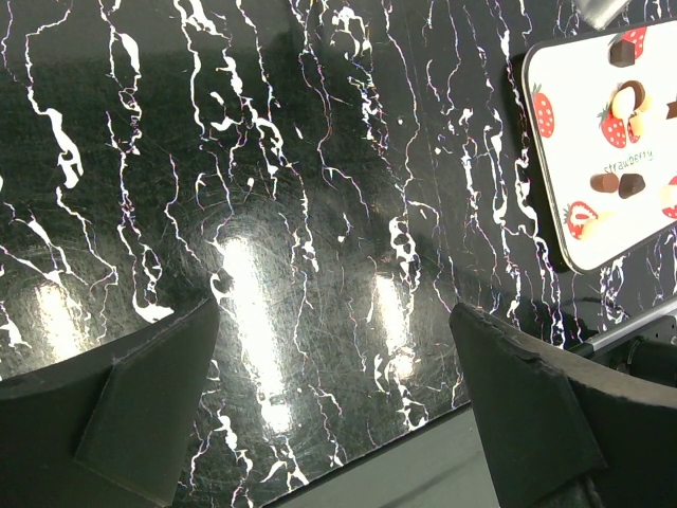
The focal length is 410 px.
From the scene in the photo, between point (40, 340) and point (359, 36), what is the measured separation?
34.6 centimetres

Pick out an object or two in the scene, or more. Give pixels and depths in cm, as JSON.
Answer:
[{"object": "white strawberry tray", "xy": [561, 159], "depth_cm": 47.4}]

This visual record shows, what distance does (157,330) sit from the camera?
0.354 ft

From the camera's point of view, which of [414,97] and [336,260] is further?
[414,97]

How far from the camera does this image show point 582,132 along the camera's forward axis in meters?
0.49

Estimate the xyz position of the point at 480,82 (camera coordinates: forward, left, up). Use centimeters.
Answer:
(42.8, -14.7, 18.4)

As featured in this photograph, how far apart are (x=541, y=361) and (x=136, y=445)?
91mm

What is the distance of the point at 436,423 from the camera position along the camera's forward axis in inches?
16.05

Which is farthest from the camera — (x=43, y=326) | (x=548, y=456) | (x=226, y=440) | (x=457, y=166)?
(x=457, y=166)

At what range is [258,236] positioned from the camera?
33.1 centimetres

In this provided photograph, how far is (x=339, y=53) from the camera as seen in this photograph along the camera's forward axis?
0.36 meters

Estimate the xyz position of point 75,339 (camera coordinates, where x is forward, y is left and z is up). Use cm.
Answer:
(27.8, 18.0, -5.5)

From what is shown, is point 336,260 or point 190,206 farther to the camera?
point 336,260

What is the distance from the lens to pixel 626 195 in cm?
51.8

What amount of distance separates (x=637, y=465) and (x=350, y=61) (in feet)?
1.21

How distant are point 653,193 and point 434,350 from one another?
0.41 metres

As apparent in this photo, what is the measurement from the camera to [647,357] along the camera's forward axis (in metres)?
0.50

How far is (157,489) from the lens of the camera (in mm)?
101
